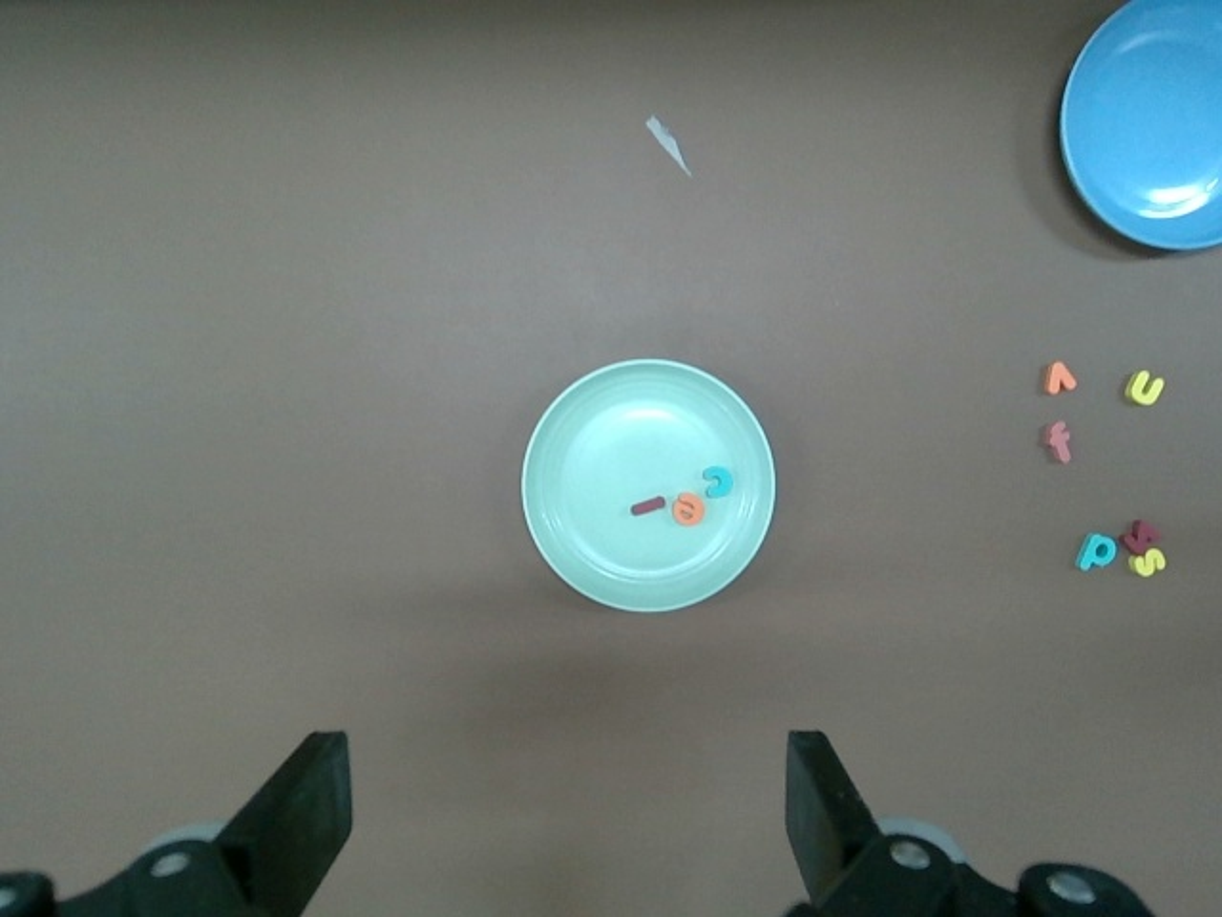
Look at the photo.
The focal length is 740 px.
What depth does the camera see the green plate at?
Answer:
59.8 cm
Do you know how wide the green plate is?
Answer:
19.7 cm
